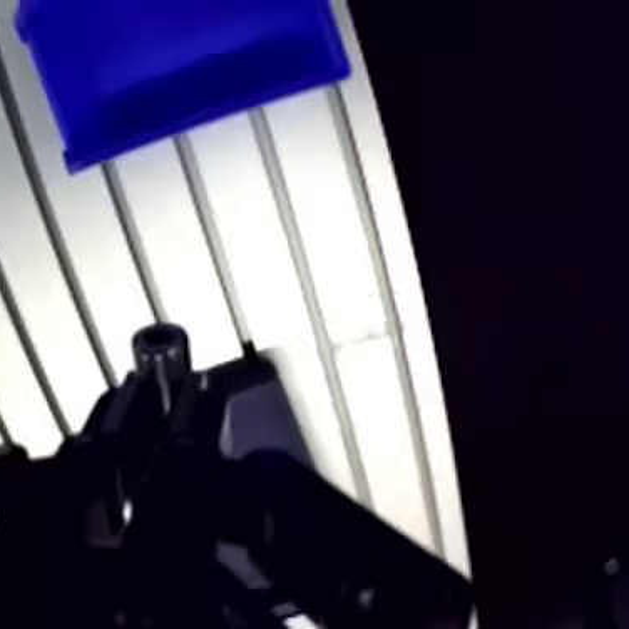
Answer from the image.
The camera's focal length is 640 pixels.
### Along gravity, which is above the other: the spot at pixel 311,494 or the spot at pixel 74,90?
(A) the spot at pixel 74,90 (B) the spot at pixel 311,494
(B) the spot at pixel 311,494

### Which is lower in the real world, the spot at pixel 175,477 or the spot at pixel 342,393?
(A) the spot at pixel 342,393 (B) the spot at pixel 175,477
(A) the spot at pixel 342,393

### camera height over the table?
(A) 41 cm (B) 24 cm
(A) 41 cm

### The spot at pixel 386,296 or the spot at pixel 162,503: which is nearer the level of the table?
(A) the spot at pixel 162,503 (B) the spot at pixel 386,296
(B) the spot at pixel 386,296

